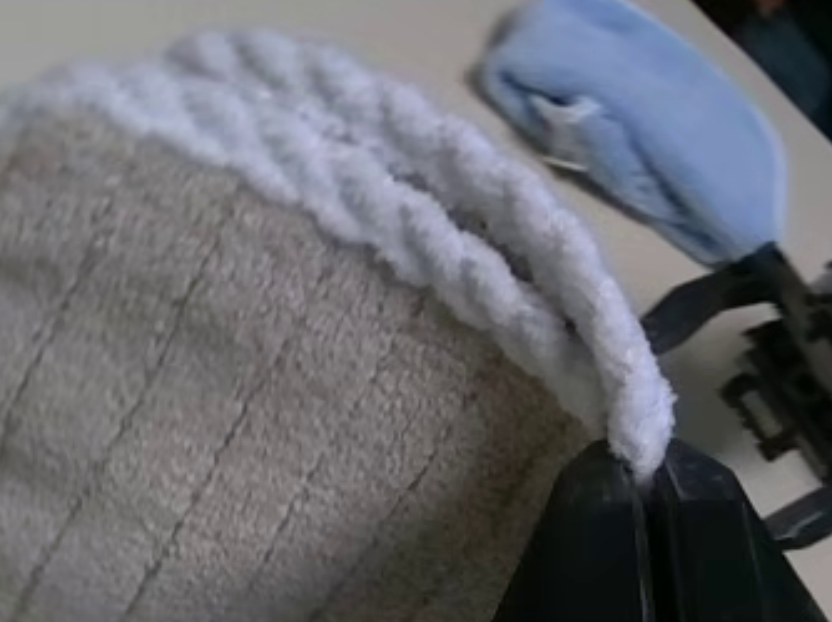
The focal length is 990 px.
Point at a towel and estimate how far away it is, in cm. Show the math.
Location: (628, 110)
Edges: (508, 23), (780, 212)
Size in pixels = √((780 - 508)² + (212 - 23)²) = 331 px
Physical size ≈ 17.9 cm
Depth = focal length × physical size / size in pixels = 990 × 17.9 / 331 = 53.5 cm
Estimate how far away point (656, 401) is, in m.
0.11
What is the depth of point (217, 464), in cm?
13.0
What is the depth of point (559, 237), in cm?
11.7
